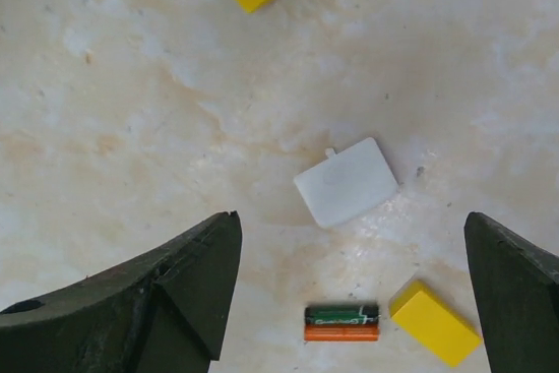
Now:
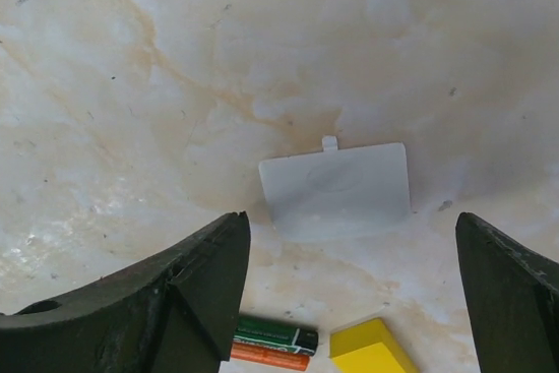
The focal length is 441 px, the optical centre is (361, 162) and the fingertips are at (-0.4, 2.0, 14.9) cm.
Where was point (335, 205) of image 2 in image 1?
[345, 192]
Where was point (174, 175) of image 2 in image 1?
[247, 205]
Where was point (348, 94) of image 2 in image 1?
[328, 119]
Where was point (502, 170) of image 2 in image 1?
[442, 134]
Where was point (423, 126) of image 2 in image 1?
[380, 123]
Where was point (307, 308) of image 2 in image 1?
[363, 286]
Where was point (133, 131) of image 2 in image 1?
[220, 185]
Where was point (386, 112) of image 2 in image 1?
[354, 122]
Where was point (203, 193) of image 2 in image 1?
[267, 213]
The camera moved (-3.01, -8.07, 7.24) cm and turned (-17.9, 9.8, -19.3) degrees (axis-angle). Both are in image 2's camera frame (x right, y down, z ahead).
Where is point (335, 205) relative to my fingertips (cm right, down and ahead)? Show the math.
Match in image 1: (345, 192)
Lens distortion: small
With the camera's turn undone = (345, 192) rotated by (17.9, -9.8, 19.3) degrees = (282, 33)
Disparity in y = 33 - 205 = -172 px
Pixels from centre = 33 - 162 = -129 px
Depth = (focal length * move down - pixels from centre * move ahead) / disparity = (441 * (-8.07) - (-129) * 7.24) / (-172) = (-3558.87 - (-933.96)) / (-172) = -2624.91 / (-172) = 15.3 cm
Right of the camera = (x - centre x) * depth / focal length = (335 - 361) * 15.3 / 441 = -0.9 cm
Down from the camera = (y - centre y) * depth / focal length = (205 - 162) * 15.3 / 441 = 1.5 cm
Offset = (right, down, depth) - fingertips = (-0.9, 1.5, 15.3) - (-0.4, 2.0, 14.9) = (-0.5, -0.5, 0.4) cm
Is that point where the fingertips would close? maybe
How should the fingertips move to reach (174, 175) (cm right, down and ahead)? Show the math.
Match in image 1: (247, 205)
Lens distortion: small
With the camera's turn undone = (247, 205) rotated by (17.9, -9.8, 19.3) degrees = (173, 8)
Disparity in y = 8 - 175 = -167 px
Pixels from centre = 8 - 162 = -154 px
Depth = (focal length * move down - pixels from centre * move ahead) / disparity = (441 * (-8.07) - (-154) * 7.24) / (-167) = (-3558.87 - (-1114.96)) / (-167) = -2443.91 / (-167) = 14.6 cm
Right of the camera = (x - centre x) * depth / focal length = (174 - 361) * 14.6 / 441 = -6.2 cm
Down from the camera = (y - centre y) * depth / focal length = (175 - 162) * 14.6 / 441 = 0.4 cm
Offset = (right, down, depth) - fingertips = (-6.2, 0.4, 14.6) - (-0.4, 2.0, 14.9) = (-5.8, -1.6, -0.3) cm
Is that point where the fingertips would close? no
